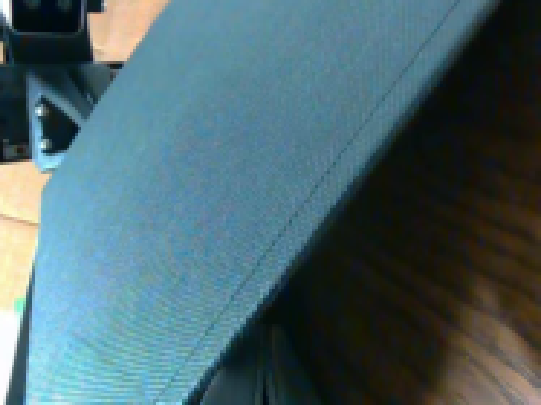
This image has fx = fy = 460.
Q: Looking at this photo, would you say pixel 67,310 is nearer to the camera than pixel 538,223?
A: No.
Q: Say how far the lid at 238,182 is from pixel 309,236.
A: I'd say 2.7 cm.
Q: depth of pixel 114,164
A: 16.1 cm from the camera.
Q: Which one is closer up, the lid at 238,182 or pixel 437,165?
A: The lid at 238,182.
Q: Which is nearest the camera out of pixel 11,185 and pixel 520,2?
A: Pixel 520,2 sits closer.
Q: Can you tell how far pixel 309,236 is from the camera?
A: 7.3 cm.
